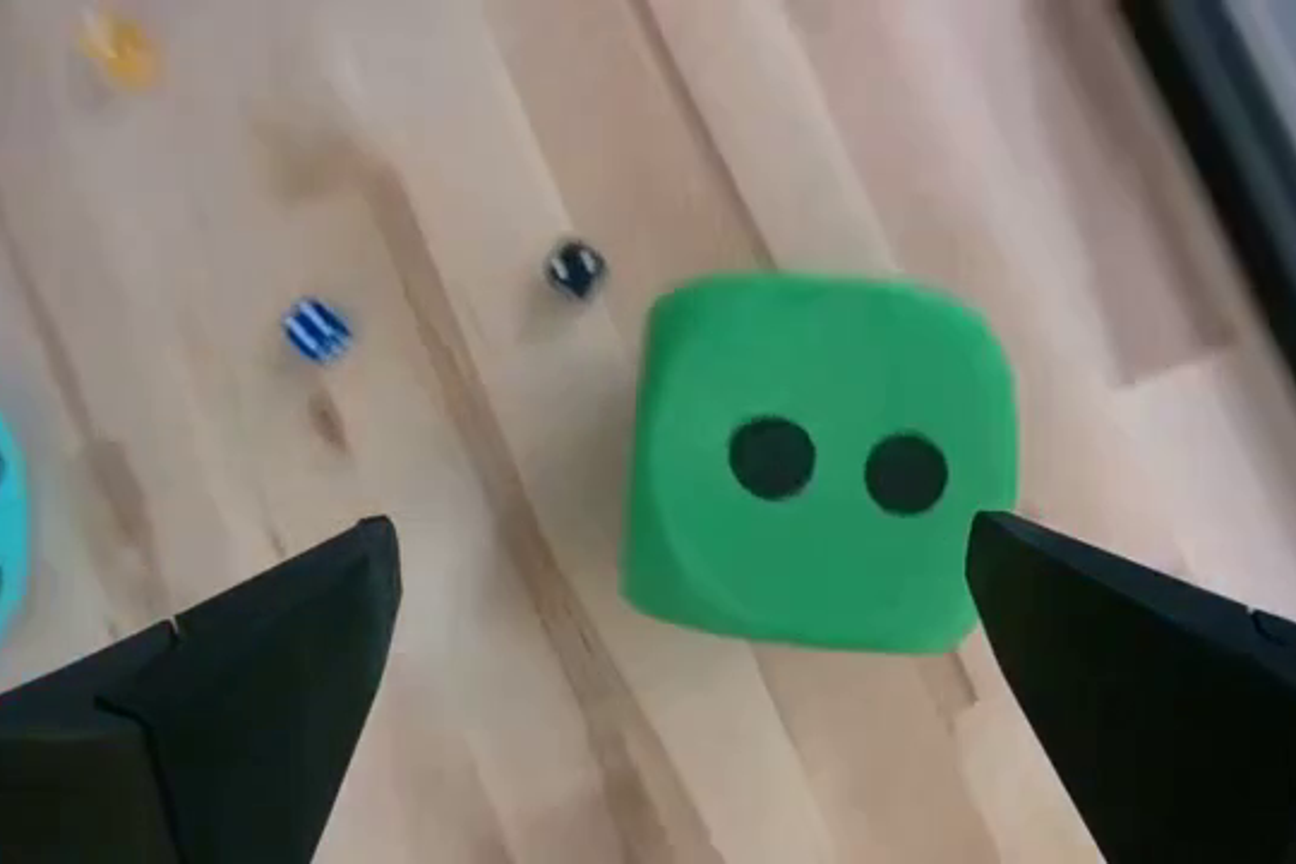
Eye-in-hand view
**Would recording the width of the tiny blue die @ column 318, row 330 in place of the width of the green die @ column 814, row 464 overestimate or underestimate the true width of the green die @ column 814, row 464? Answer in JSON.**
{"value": "underestimate"}

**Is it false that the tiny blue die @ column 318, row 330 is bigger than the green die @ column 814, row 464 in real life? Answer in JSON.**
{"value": "yes"}

